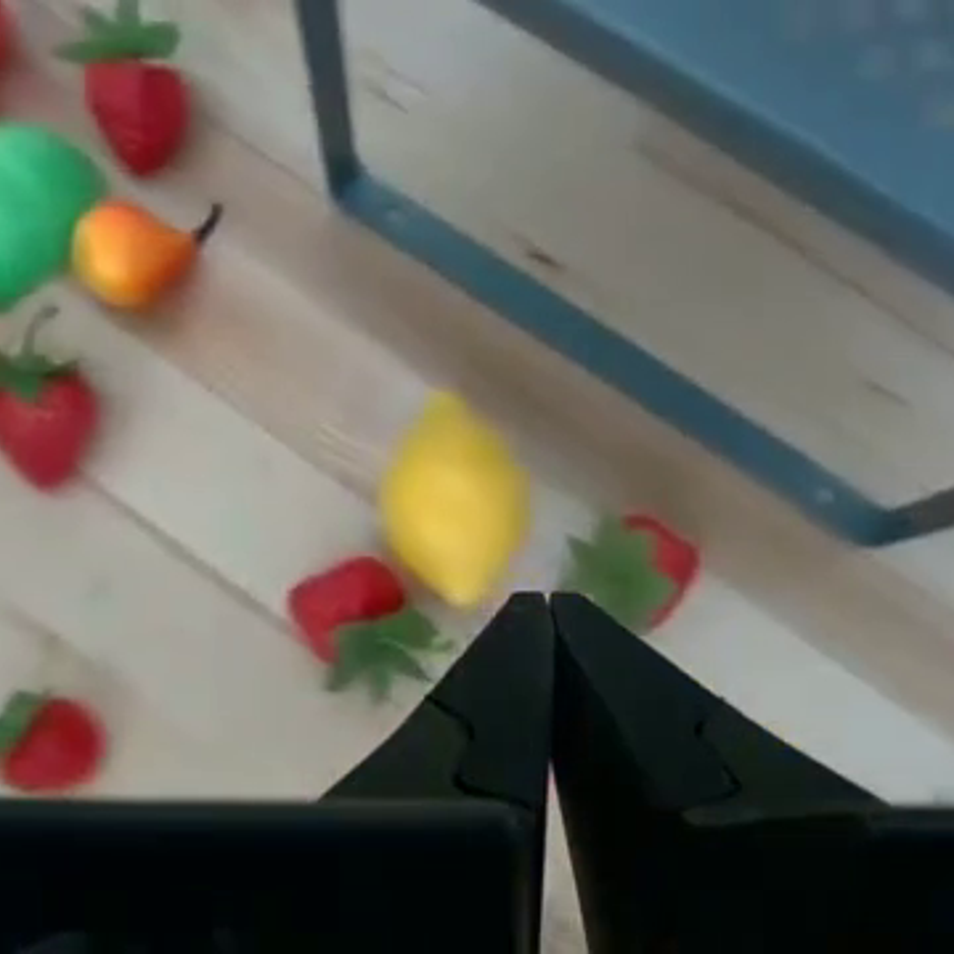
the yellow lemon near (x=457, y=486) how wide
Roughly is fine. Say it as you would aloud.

Forty-three millimetres

